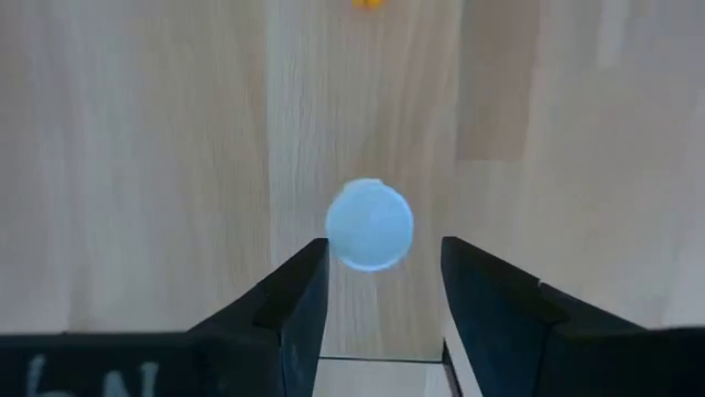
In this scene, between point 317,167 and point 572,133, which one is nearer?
point 317,167

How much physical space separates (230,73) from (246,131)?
28 mm

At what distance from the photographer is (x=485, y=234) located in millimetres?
216

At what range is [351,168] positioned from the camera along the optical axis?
0.170m

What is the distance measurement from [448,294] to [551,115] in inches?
6.10

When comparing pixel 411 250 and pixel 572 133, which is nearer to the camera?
pixel 411 250

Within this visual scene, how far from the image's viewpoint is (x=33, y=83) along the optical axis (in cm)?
17.3

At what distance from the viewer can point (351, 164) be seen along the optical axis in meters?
0.170

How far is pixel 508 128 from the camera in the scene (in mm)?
206

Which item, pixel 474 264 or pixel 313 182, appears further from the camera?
pixel 313 182

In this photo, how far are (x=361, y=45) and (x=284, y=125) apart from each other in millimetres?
51

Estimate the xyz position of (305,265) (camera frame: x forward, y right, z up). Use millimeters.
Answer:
(86, -11, -17)

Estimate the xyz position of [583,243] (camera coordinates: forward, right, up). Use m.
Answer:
(0.213, 0.141, -0.028)

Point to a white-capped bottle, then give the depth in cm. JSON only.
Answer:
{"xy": [370, 225], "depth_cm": 10.4}

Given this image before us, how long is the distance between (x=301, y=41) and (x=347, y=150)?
0.054 metres

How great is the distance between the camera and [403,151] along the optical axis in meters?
0.167

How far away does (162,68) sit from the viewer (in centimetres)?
16.9

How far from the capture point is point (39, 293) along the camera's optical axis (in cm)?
19.0
